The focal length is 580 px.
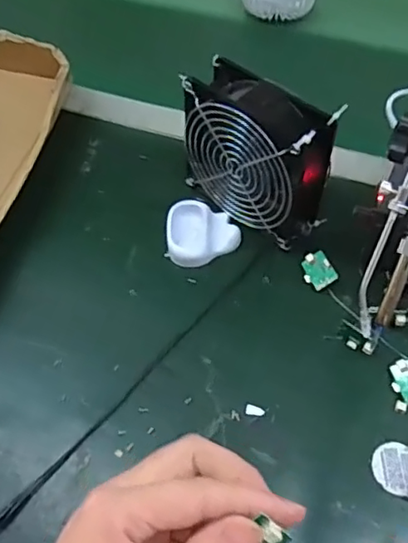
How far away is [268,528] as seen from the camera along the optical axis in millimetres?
240

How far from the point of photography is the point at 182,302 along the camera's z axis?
470 mm

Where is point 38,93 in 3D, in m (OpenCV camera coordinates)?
(-0.156, -0.168, 0.545)

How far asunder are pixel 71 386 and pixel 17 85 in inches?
11.80

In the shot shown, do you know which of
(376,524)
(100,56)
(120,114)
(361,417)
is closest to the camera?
(376,524)

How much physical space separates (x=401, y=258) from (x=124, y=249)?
252 mm

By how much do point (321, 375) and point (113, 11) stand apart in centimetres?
75.2

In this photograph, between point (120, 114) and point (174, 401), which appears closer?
point (174, 401)

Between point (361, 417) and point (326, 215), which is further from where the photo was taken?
point (326, 215)

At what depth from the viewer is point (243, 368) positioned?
17.25 inches

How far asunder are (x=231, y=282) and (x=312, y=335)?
0.078 m

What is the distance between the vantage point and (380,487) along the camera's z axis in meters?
0.385

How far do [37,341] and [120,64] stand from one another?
0.692 metres

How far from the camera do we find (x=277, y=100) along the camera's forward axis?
42.4cm

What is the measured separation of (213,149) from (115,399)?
21.3 cm

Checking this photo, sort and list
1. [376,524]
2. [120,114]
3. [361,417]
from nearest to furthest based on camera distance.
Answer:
1. [376,524]
2. [361,417]
3. [120,114]

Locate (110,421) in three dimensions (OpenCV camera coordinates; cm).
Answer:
(-6.8, 10.8, 41.7)

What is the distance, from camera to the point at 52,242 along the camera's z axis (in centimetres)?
50.6

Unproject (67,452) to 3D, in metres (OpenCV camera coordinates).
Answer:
(-0.095, 0.127, 0.405)

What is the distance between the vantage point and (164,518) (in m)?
0.238

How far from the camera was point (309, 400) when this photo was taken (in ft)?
1.388

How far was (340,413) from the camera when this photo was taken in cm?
41.6

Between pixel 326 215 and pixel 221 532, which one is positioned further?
pixel 326 215
